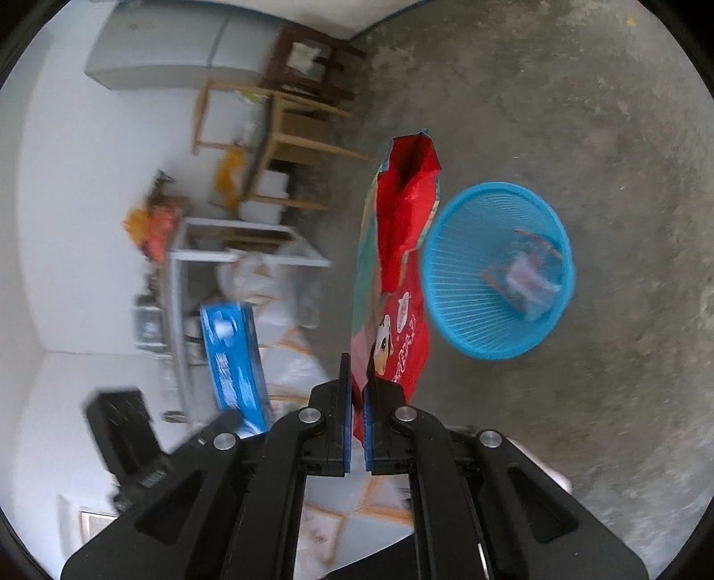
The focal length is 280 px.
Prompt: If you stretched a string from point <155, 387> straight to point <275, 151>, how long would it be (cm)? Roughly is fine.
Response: Roughly 237cm.

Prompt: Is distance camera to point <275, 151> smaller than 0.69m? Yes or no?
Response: No.

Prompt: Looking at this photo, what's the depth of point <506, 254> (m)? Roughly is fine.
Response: Its depth is about 0.49m.

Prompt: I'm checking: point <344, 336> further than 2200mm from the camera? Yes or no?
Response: No.

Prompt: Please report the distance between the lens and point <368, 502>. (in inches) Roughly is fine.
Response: Point <368, 502> sits about 9in away.

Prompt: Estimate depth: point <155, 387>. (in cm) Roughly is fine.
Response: Estimated at 206cm.

